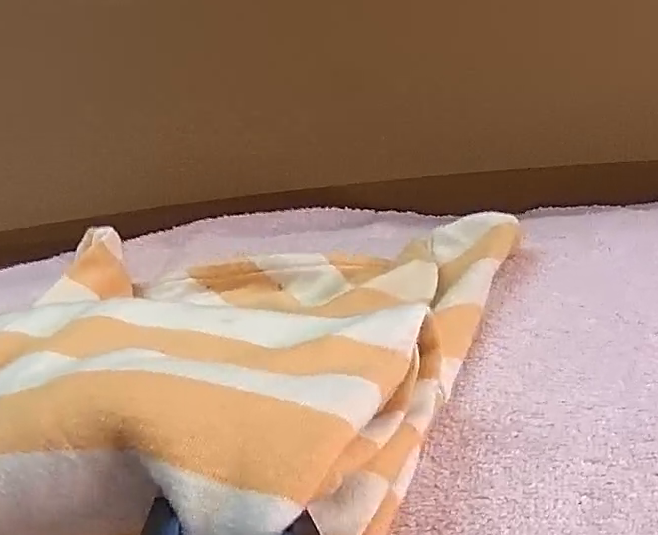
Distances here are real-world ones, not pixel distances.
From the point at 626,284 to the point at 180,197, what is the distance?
0.908 feet

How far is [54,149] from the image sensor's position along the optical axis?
0.458 m

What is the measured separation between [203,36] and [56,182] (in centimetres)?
15.0

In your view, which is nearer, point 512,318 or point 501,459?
point 501,459

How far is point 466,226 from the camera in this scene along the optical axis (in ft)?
1.078

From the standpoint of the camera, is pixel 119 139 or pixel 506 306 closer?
pixel 506 306

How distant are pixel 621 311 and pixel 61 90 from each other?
0.348 meters

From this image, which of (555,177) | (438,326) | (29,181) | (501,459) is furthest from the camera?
(29,181)

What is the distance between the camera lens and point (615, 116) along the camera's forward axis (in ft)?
1.239

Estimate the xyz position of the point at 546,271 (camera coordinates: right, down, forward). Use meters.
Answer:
(0.098, 0.001, 0.323)

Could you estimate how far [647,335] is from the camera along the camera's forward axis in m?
0.259

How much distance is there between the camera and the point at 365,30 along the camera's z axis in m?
0.384

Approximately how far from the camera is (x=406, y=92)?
0.397 m

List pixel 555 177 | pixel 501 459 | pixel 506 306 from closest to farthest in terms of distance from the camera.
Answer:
1. pixel 501 459
2. pixel 506 306
3. pixel 555 177

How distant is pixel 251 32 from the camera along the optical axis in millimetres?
397

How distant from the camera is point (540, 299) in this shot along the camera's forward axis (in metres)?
0.300

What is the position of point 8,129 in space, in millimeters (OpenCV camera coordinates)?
(-211, -96, 456)

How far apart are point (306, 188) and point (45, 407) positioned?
0.313 meters

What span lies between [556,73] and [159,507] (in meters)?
0.329

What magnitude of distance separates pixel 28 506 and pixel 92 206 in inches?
14.39

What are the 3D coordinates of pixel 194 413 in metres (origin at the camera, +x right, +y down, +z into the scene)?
(-0.025, 0.028, 0.136)

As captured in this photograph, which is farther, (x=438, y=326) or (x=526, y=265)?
(x=526, y=265)

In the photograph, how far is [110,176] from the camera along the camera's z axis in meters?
0.459
